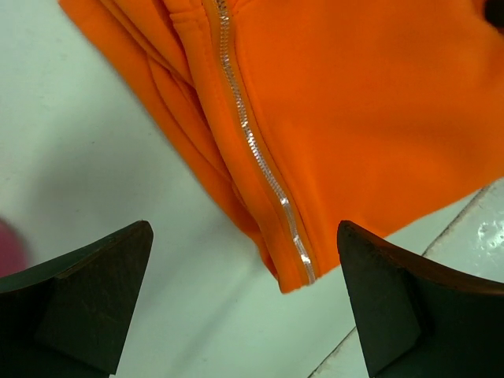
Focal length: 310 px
Query: In this image, how far are the gripper's fingertips from the orange zip jacket at (313, 113), in cm? Digits only.
Result: 11.3
